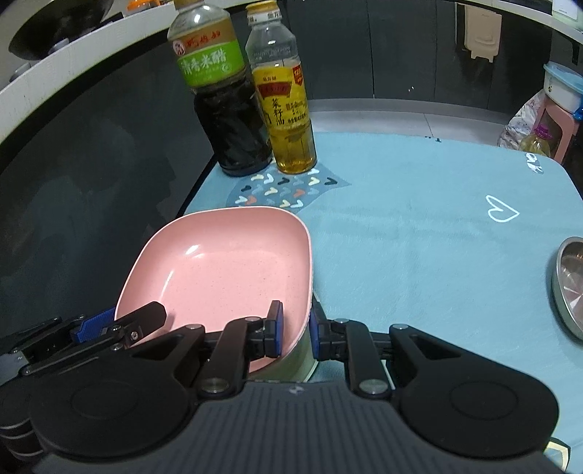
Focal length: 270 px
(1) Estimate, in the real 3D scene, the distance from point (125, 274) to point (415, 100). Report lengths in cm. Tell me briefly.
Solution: About 152.0 cm.
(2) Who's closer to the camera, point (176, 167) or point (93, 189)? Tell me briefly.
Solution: Point (93, 189).
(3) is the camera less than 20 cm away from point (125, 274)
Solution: no
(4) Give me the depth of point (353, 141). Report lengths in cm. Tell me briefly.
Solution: Depth: 36.9 cm.
